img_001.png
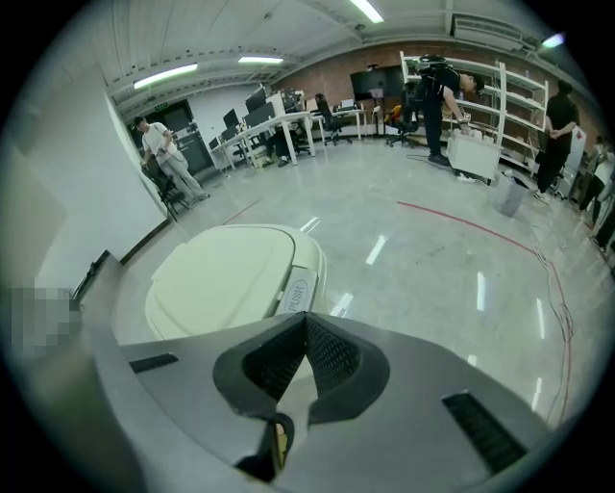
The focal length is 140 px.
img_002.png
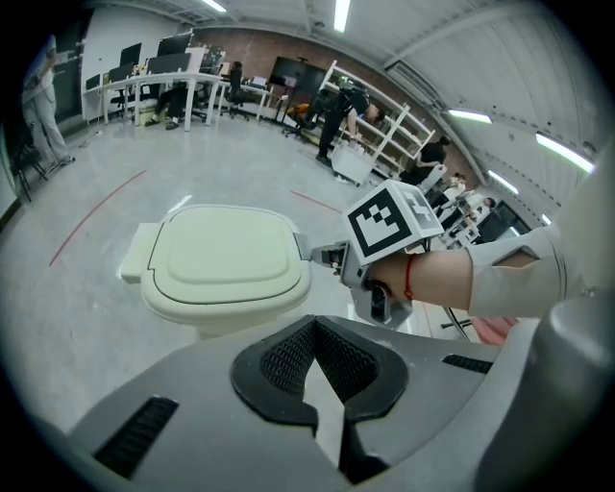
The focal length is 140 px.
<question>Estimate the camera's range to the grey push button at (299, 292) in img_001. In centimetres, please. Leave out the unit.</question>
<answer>13.1</answer>
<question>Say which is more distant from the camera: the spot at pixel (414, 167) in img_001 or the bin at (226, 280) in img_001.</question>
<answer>spot at pixel (414, 167) in img_001</answer>
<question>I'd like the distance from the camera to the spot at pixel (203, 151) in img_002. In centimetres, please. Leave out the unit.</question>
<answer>106.3</answer>
